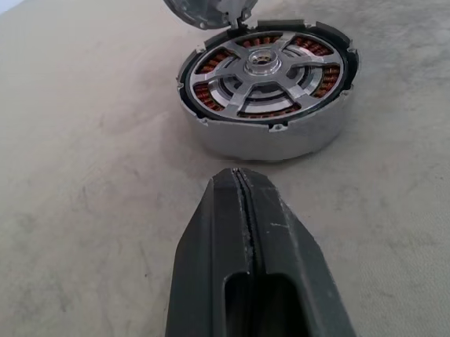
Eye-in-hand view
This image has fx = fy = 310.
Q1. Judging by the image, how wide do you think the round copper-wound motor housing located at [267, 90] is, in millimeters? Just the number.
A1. 84

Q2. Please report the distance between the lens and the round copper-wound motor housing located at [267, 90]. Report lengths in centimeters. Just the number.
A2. 15

